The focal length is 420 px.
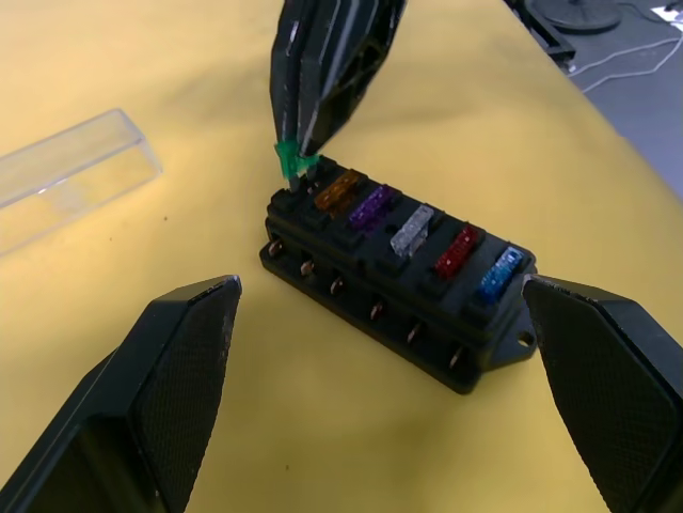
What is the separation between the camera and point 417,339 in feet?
0.472

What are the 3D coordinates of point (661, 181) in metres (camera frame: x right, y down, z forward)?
(0.151, -0.034, 0.197)

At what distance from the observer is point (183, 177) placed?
209 millimetres

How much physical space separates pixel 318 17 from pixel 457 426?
0.421 feet

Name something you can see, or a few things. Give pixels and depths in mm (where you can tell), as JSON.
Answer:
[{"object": "clear cover", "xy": [66, 175]}, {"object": "green fuse", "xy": [291, 159], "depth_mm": 149}, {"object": "fuse box", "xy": [399, 268], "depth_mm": 138}]

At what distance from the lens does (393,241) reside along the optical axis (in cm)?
14.2

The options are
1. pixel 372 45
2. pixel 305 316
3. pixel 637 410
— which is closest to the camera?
pixel 637 410

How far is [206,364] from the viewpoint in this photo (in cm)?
8.0

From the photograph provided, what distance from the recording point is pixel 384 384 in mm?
144

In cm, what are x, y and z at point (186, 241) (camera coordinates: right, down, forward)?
(-6.9, -0.6, 18.6)

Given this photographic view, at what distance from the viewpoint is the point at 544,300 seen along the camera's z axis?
9.4cm

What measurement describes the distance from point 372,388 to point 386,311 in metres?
0.027

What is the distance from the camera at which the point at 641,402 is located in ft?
0.198

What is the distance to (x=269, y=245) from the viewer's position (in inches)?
6.69

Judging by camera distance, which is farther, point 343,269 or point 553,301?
point 343,269

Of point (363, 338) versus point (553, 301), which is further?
point (363, 338)

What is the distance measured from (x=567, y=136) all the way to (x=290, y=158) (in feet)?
0.513

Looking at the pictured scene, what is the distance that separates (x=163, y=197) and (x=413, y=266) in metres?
0.129
